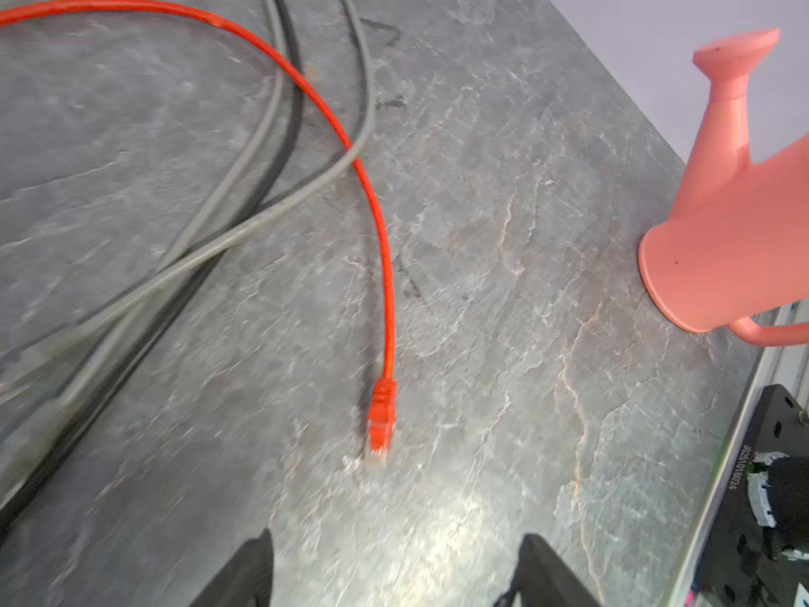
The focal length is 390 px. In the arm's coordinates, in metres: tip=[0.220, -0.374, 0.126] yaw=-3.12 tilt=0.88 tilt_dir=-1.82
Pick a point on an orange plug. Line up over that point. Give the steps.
Orange plug: pixel (382, 411)
Spot straight below the gripper: (311, 533)
Offset right in the image ~ 0.030 m
Offset up in the image ~ 0.054 m
Image right, in the arm's axes = (cos(yaw), sin(yaw)) = (cos(-3.12), sin(-3.12)) = (-1.000, -0.022)
Image up, in the arm's axes = (-sin(yaw), cos(yaw)) = (0.022, -1.000)
Move = offset right * image right + offset up * image up = 0.030 * (-1.000, -0.022) + 0.054 * (0.022, -1.000) = (-0.029, -0.055) m
New position = tip + move = (0.220, -0.374) + (-0.029, -0.055) = (0.191, -0.429) m
Distance to move = sqrt((-0.029)**2 + (-0.055)**2) = 0.062 m
Already lined up (within 0.02 m)? 0.062 >= 0.02, so no
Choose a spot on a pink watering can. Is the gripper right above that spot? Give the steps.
Pink watering can: pixel (781, 228)
Spot straight below the gripper: (311, 533)
Offset right in the image ~ 0.268 m
Offset up in the image ~ 0.162 m
Image right, in the arm's axes = (cos(yaw), sin(yaw)) = (cos(-3.12), sin(-3.12)) = (-1.000, -0.022)
Image up, in the arm's axes = (-sin(yaw), cos(yaw)) = (0.022, -1.000)
Move = offset right * image right + offset up * image up = 0.268 * (-1.000, -0.022) + 0.162 * (0.022, -1.000) = (-0.264, -0.168) m
New position = tip + move = (0.220, -0.374) + (-0.264, -0.168) = (-0.044, -0.542) m
Distance to move = sqrt((-0.264)**2 + (-0.168)**2) = 0.313 m
Lined up (within 0.02 m)? 0.313 >= 0.02, so no
